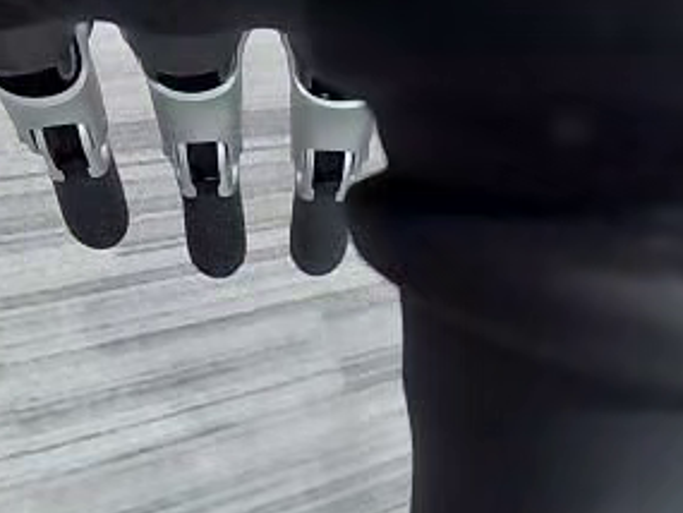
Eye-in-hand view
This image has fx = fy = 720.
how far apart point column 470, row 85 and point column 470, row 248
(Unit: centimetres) around 1.3 cm
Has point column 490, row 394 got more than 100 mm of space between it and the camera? no
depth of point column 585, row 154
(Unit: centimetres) around 5.4 cm
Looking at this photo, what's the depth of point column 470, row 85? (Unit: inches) around 2.2 in
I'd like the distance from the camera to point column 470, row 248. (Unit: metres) around 0.061 m
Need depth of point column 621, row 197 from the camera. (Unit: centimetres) around 5.5 cm
